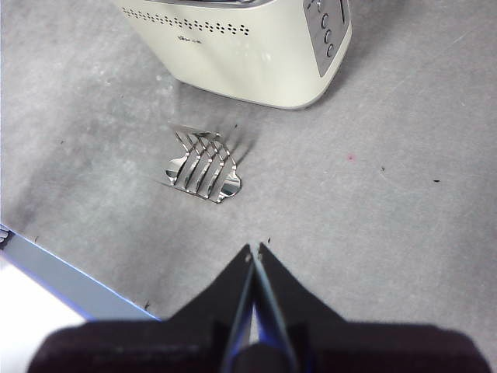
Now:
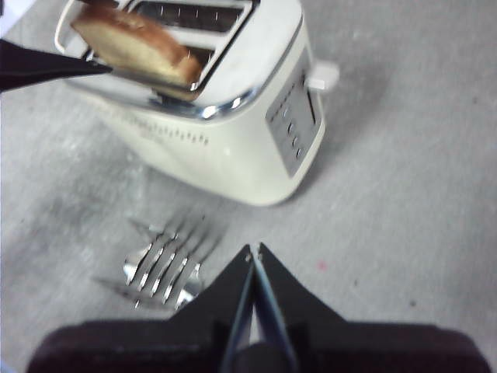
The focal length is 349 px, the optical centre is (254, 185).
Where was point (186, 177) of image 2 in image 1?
[219, 86]
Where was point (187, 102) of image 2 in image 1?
out of view
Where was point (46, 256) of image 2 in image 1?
[91, 170]
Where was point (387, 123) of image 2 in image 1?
[412, 26]
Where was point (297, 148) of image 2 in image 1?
[329, 44]
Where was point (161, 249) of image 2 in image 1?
[198, 156]
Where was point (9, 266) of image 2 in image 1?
[56, 181]
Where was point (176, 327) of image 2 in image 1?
on the gripper
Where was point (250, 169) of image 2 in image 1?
[286, 62]
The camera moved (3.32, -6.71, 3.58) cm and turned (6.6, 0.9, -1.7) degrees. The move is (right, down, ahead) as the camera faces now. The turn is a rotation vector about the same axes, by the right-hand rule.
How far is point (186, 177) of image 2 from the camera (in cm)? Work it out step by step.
Same point in image 1: (219, 86)
Lens distortion: small
With the camera's turn undone = (219, 86) rotated by (-6.6, -0.9, 1.7) degrees = (217, 127)
Parallax in y = 127 - 177 = -50 px
Pixels from centre = 127 - 185 = -58 px
Depth = (focal length × move down - pixels from centre × move ahead) / parallax = (349 × (-6.71) - (-58) × 3.58) / (-50) = (-2341.79 - (-207.64)) / (-50) = -2134.15 / (-50) = 42.7 cm
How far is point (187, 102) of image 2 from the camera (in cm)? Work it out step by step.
Same point in image 1: out of view, so can't triangulate
Estimated depth ≈ 28.1 cm
